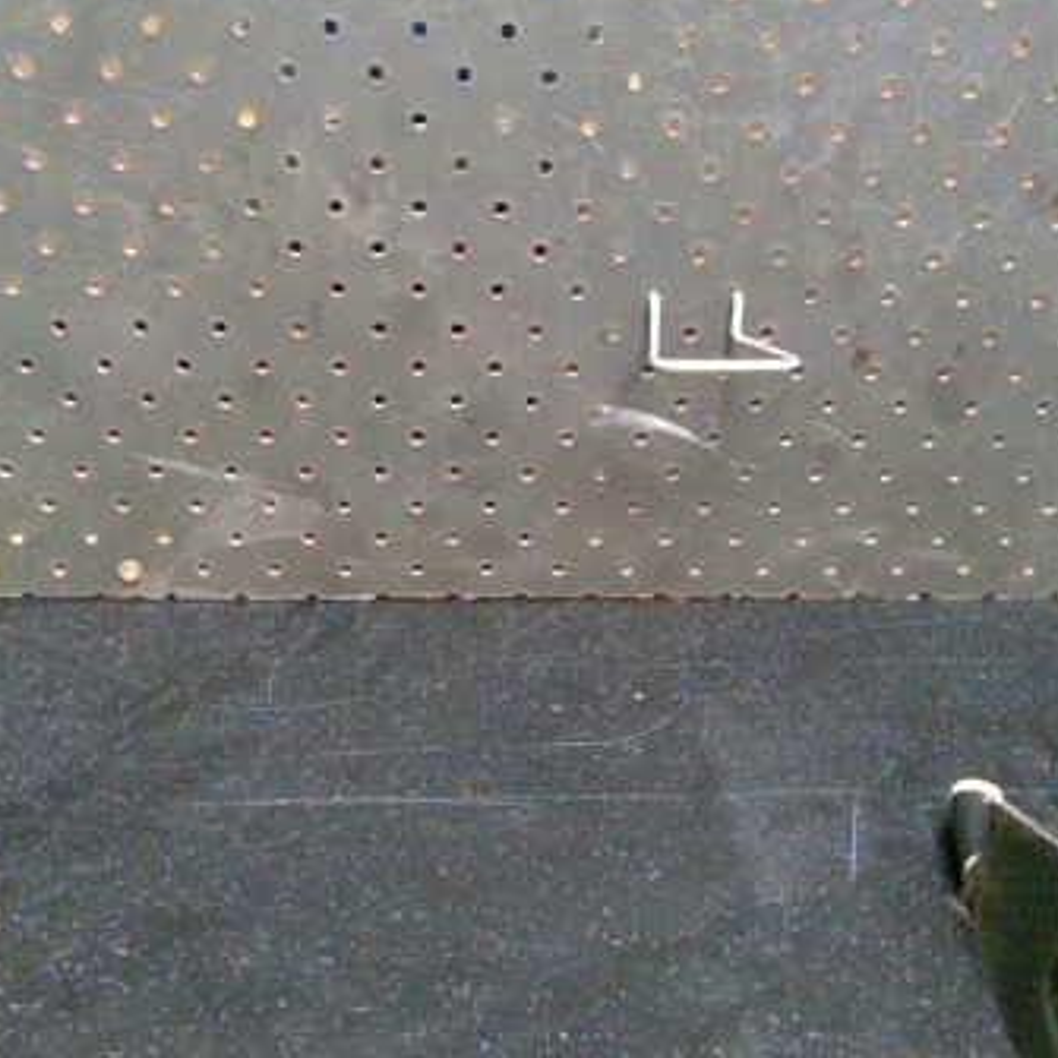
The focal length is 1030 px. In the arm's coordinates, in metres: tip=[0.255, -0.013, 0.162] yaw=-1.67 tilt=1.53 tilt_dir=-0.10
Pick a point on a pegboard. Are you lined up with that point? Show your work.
Pegboard: at (52, 266)
Going straight down, the gripper lands: below the picture
Gap right in the picture ≈ -0.142 m
Gap up in the picture ≈ 0.239 m
Picture right, in the arm's axes = (cos(yaw), sin(yaw)) = (cos(-1.67), sin(-1.67)) = (-0.099, -0.995)
Picture up, in the arm's axes = (-sin(yaw), cos(yaw)) = (0.995, -0.099)
Move = gap right · picture right + gap up · picture up = -0.142 · (-0.099, -0.995) + 0.239 · (0.995, -0.099) = (0.252, 0.118) m
New position = tip + move = (0.255, -0.013) + (0.252, 0.118) = (0.507, 0.105) m
Distance to move = √(0.252² + 0.118²) = 0.278 m
Lined up (within 0.02 m)? 0.278 ≥ 0.02, so no
